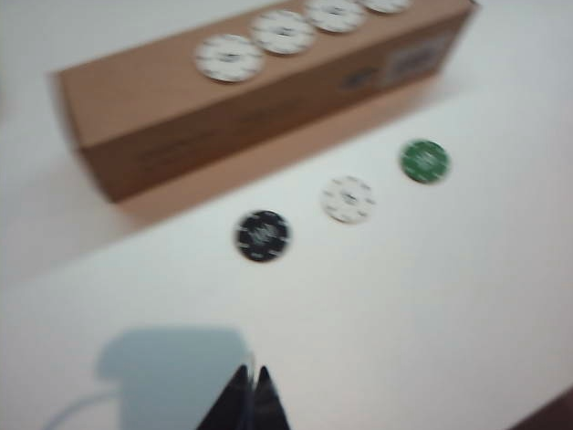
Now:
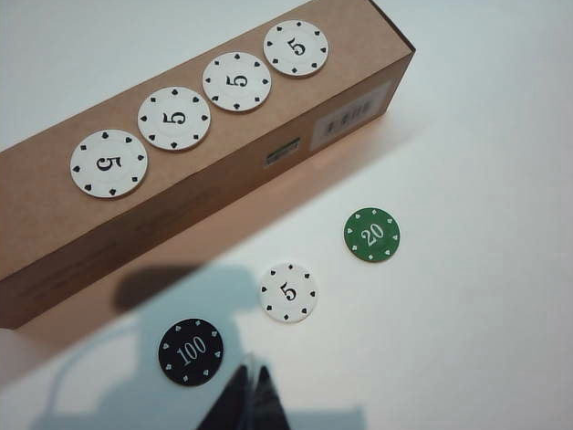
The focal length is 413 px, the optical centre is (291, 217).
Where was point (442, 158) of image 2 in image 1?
[488, 112]
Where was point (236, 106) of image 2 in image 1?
[335, 29]
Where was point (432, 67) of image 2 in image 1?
[485, 40]
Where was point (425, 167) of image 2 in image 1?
[474, 117]
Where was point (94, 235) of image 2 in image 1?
[212, 111]
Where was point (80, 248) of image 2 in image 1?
[199, 122]
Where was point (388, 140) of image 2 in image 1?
[443, 92]
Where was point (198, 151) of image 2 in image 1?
[301, 58]
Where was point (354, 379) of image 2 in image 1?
[400, 275]
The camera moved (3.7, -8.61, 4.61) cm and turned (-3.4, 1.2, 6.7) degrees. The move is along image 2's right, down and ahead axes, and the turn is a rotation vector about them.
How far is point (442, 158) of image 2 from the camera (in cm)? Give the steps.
In image 1: (488, 112)
Lens distortion: small
With the camera's turn undone = (488, 112) rotated by (3.4, -1.2, -6.7) degrees = (466, 65)
Disparity in y = 65 - 158 = -93 px
Pixels from centre = 65 - 217 = -152 px
Depth = (focal length · move down - pixels from centre · move ahead) / disparity = (413 · (-8.61) - (-152) · 4.61) / (-93) = (-3555.93 - (-700.72)) / (-93) = -2855.21 / (-93) = 30.7 cm
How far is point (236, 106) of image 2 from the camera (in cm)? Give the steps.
In image 1: (335, 29)
Lens distortion: small
With the camera's turn undone = (335, 29) rotated by (3.4, -1.2, -6.7) degrees = (303, -5)
Disparity in y = -5 - 106 = -111 px
Pixels from centre = -5 - 217 = -222 px
Depth = (focal length · move down - pixels from centre · move ahead) / disparity = (413 · (-8.61) - (-222) · 4.61) / (-111) = (-3555.93 - (-1023.42)) / (-111) = -2532.51 / (-111) = 22.8 cm
